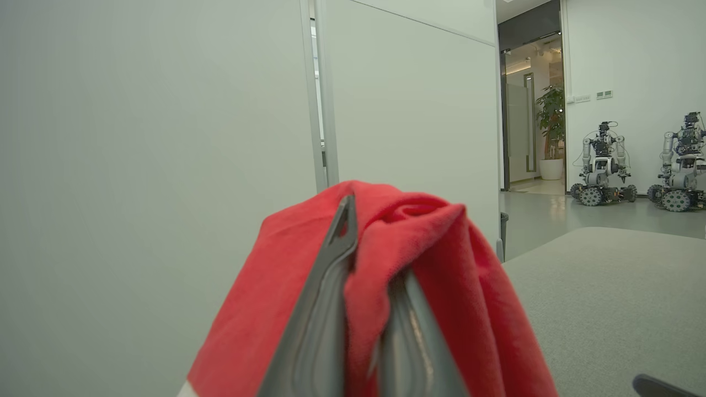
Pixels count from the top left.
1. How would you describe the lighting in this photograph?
Bright, even indoor lighting
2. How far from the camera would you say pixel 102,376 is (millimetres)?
~552 millimetres
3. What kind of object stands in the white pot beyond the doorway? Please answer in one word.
Plant
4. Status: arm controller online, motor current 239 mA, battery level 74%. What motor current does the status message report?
The status message reports a motor current of 239 mA.
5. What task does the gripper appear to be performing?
The gripper appears to be holding up a piece of fabric.
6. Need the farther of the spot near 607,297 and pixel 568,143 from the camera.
pixel 568,143
